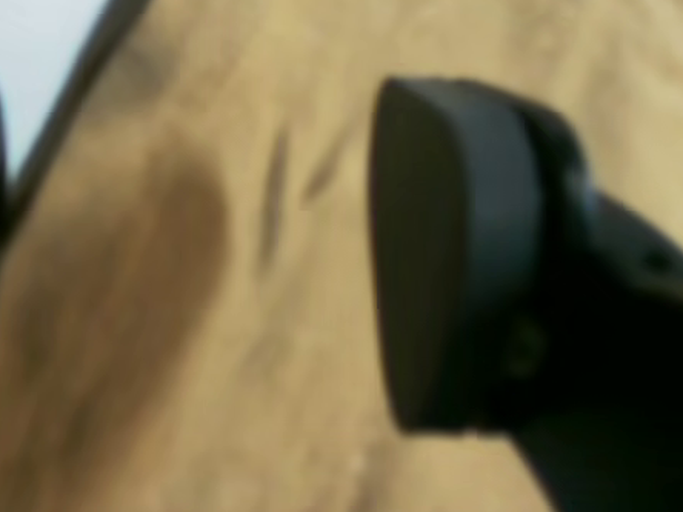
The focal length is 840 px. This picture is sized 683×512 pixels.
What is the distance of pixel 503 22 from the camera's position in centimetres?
18.3

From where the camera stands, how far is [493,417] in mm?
97

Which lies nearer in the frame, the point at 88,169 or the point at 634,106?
the point at 88,169

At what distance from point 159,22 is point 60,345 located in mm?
54

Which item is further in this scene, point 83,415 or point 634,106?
point 634,106

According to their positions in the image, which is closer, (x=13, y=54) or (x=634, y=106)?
(x=13, y=54)

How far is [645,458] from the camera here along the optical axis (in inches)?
3.20

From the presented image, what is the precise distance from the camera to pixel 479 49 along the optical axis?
0.18m

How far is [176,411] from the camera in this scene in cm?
14.9

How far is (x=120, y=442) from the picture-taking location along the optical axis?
0.471 feet

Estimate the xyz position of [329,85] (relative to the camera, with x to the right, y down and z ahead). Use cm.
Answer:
(-0.3, -3.2, 15.5)

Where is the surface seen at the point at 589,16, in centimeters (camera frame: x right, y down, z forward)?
(5.6, -5.6, 20.0)

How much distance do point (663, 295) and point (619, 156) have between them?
0.15 meters

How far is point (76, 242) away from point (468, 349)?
69mm

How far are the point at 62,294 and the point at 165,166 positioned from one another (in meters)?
0.03

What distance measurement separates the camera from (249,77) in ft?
0.47

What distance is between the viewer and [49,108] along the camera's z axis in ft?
0.41

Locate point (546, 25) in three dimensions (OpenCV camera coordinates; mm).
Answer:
(44, -52, 192)

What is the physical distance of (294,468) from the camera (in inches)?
6.76

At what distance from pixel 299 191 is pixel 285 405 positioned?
42 millimetres
